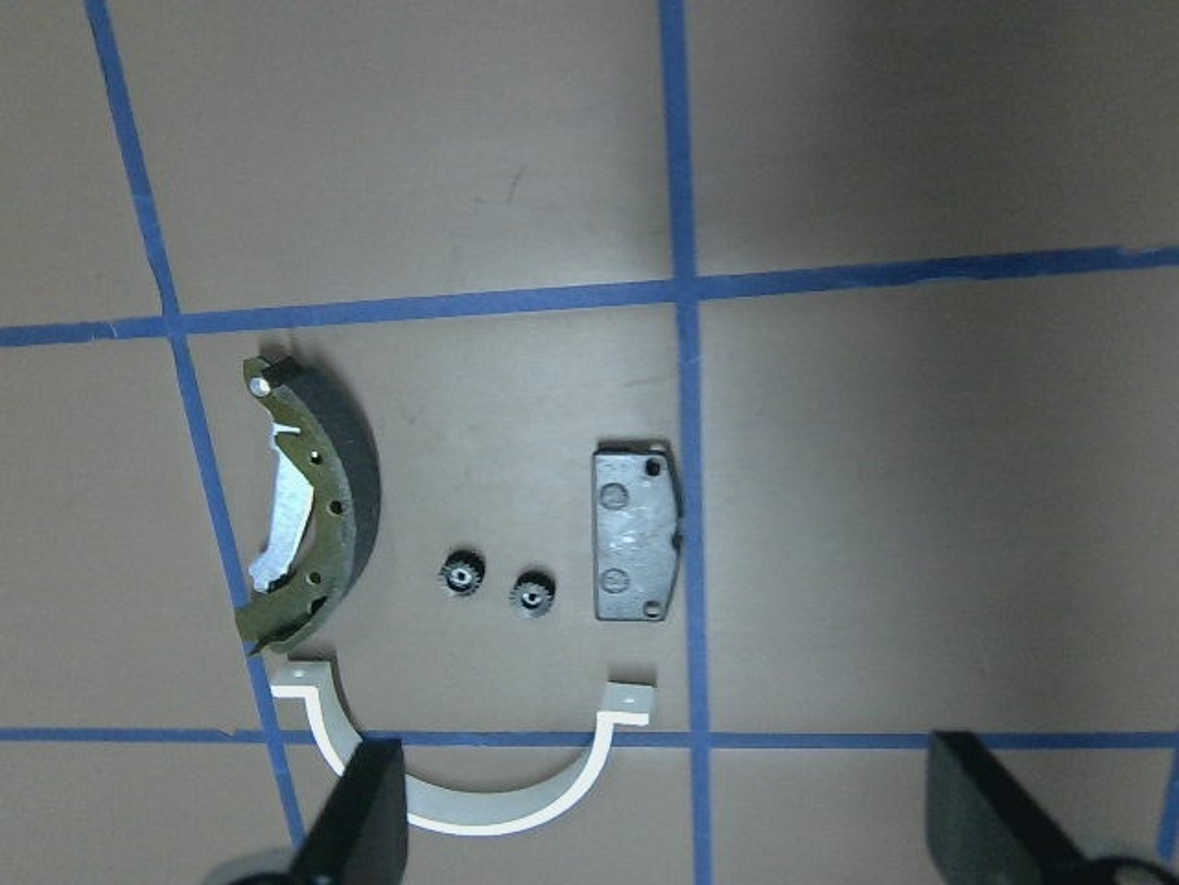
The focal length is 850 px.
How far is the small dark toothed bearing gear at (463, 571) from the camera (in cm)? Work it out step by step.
Actual size ≈ 2.3 cm
Edges: (447, 588), (478, 556)
Apparent size = sqrt((478 - 447)^2 + (588 - 556)^2) = 45 px
Depth = focal length * actual size / apparent size = 850 * 2.3 / 45 = 43.4 cm
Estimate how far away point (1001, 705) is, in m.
0.426
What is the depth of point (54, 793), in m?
0.519
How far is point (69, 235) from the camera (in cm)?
39.6
